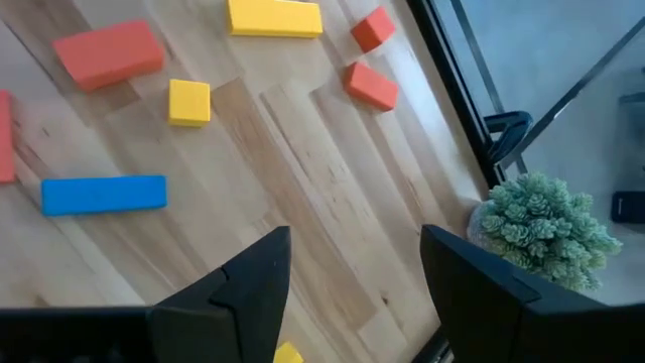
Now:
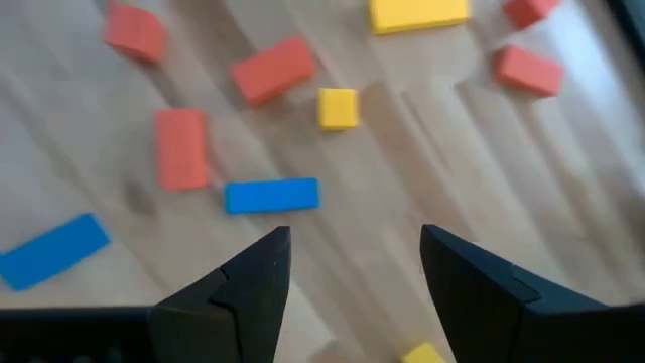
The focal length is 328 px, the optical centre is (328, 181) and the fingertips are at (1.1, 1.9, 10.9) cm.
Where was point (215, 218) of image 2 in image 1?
[26, 221]
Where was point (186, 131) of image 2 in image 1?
out of view
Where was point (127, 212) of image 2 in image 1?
out of view
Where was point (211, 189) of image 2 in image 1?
[20, 186]
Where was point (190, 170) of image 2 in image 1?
out of view
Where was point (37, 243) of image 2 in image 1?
out of view
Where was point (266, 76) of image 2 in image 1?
[101, 56]
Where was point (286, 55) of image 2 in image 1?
[128, 37]
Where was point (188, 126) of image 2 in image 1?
out of view
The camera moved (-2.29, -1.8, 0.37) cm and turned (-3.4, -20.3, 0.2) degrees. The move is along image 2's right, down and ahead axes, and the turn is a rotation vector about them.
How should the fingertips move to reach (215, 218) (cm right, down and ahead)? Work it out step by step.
Match in image 1: (26, 221)
Lens distortion: small, but the point shifts too little to triangulate reliably
Estimated depth ≈ 28.2 cm
Right of the camera = (x − centre x) × depth ÷ focal length = (215 − 328) × 28.2 ÷ 328 = -9.7 cm
Down from the camera = (y − centre y) × depth ÷ focal length = (218 − 181) × 28.2 ÷ 328 = 3.2 cm
Offset = (right, down, depth) − fingertips = (-9.7, 3.2, 28.2) − (1.1, 1.9, 10.9) = (-10.8, 1.3, 17.3) cm
Between the fingers? no
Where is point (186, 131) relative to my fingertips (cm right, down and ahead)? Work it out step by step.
Match in image 1: out of view, so can't triangulate
Estimated depth ≈ 24.8 cm
Right of the camera = (x − centre x) × depth ÷ focal length = (186 − 328) × 24.8 ÷ 328 = -10.7 cm
Down from the camera = (y − centre y) × depth ÷ focal length = (131 − 181) × 24.8 ÷ 328 = -3.8 cm
Offset = (right, down, depth) − fingertips = (-10.7, -3.8, 24.8) − (1.1, 1.9, 10.9) = (-11.8, -5.7, 13.9) cm
Between the fingers? no
